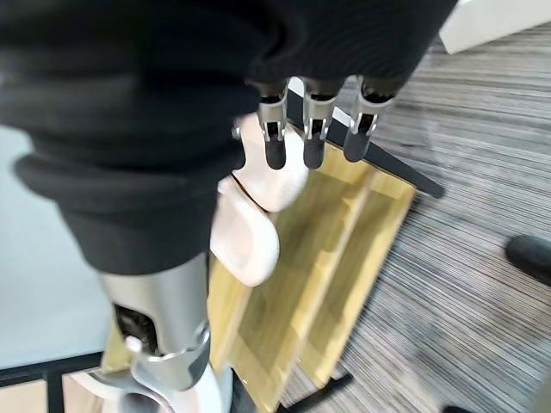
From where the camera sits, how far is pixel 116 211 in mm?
46

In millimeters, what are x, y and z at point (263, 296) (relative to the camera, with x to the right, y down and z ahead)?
(-2, 157, 549)

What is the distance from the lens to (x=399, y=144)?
662 mm

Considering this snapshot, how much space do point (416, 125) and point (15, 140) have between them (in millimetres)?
745

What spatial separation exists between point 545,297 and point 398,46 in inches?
24.47

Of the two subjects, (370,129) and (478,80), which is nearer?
(370,129)

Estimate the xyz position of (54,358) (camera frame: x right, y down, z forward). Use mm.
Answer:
(-368, 244, 469)

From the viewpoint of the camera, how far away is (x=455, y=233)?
56.1 cm

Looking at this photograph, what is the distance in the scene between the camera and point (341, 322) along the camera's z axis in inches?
24.56

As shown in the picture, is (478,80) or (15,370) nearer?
(15,370)

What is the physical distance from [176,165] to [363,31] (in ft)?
0.164

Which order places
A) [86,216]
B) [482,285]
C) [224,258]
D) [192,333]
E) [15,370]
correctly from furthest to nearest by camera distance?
[482,285] > [15,370] > [224,258] > [192,333] > [86,216]

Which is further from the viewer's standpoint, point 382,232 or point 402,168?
point 382,232

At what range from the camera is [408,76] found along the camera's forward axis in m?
0.085

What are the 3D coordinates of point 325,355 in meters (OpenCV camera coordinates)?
(0.146, 0.325, 0.644)

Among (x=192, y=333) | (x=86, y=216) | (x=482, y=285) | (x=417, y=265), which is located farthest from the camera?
(x=417, y=265)

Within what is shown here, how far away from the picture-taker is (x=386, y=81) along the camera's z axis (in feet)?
0.291

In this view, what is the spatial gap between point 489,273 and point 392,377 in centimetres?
31.3

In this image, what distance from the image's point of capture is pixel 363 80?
0.103 meters

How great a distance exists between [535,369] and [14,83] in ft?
2.330

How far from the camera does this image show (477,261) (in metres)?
0.531

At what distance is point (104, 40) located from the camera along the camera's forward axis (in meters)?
0.036

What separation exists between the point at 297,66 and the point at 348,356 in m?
0.778
